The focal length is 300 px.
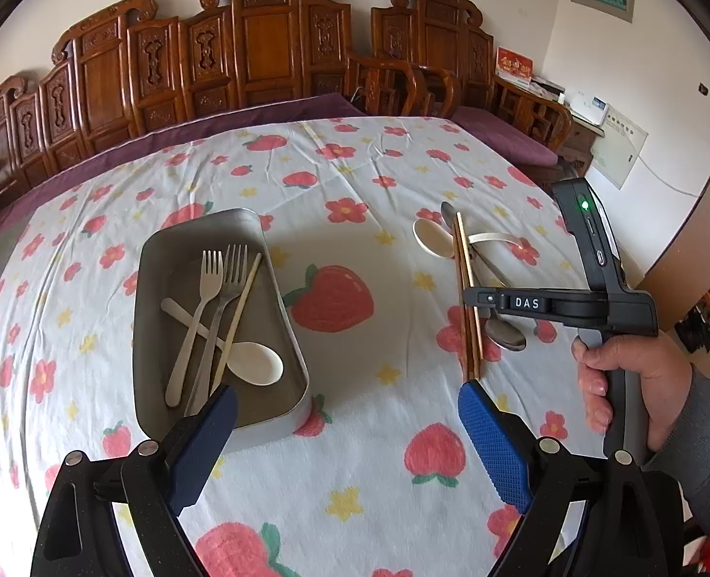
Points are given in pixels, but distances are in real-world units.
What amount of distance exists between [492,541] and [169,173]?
64.3cm

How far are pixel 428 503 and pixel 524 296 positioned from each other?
0.16 metres

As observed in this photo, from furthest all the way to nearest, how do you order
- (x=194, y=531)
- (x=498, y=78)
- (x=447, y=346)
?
(x=498, y=78)
(x=447, y=346)
(x=194, y=531)

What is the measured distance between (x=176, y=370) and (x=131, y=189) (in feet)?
1.27

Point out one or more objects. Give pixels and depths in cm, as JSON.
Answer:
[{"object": "worktop", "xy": [349, 459], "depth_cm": 19.0}, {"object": "metal tray", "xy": [155, 274], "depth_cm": 24.7}, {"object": "cloth", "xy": [374, 168], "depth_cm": 44.9}]

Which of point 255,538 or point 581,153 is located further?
point 581,153

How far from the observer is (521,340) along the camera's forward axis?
10.07 inches

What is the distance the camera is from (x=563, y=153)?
1171 mm

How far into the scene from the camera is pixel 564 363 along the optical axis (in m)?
0.25

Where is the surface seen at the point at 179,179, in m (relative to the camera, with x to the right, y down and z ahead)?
(-0.288, -0.185, 0.407)

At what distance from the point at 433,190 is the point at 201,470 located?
441 mm

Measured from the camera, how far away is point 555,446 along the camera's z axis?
65mm

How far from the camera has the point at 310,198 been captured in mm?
380

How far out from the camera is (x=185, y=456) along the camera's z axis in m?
0.07

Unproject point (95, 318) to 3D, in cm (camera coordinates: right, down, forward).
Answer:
(-28.6, 2.8, 23.5)

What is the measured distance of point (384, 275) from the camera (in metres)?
0.30

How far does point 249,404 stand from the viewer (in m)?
0.21

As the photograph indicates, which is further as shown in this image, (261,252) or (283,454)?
(261,252)
